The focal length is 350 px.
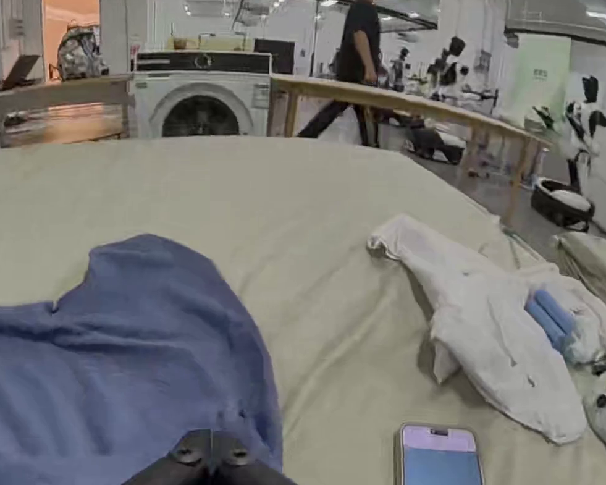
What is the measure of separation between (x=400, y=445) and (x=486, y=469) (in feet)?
0.26

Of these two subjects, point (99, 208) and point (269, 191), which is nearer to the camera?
point (99, 208)

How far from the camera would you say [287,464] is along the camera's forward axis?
213 mm

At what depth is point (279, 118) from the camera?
162.4cm

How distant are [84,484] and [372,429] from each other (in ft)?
0.70

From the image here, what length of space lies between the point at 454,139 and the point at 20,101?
4.35 meters

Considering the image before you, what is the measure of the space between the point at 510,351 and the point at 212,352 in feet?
0.93

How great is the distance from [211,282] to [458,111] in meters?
1.83

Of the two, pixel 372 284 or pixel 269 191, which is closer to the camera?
pixel 372 284

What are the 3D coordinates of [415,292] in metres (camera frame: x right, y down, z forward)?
(0.138, 0.057, 0.415)

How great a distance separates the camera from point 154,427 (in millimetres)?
204

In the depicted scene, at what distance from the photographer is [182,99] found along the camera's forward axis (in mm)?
1407

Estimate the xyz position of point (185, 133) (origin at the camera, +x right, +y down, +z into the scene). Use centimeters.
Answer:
(-51.9, -51.2, 150.9)

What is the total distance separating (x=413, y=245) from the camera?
0.48m

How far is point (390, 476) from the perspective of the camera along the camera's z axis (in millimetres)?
216

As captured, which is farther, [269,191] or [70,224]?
[269,191]

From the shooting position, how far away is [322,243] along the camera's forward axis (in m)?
0.49

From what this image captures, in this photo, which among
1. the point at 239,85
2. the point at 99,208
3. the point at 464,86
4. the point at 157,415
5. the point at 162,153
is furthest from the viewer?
the point at 464,86

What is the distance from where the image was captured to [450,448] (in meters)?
0.23

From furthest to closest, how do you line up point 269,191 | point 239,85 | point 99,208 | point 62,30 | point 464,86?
point 62,30, point 464,86, point 239,85, point 269,191, point 99,208

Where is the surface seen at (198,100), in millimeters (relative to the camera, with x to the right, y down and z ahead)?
(-429, -639, 1433)

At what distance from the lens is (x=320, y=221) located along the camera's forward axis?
55.1cm

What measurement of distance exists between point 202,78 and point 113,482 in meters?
1.52
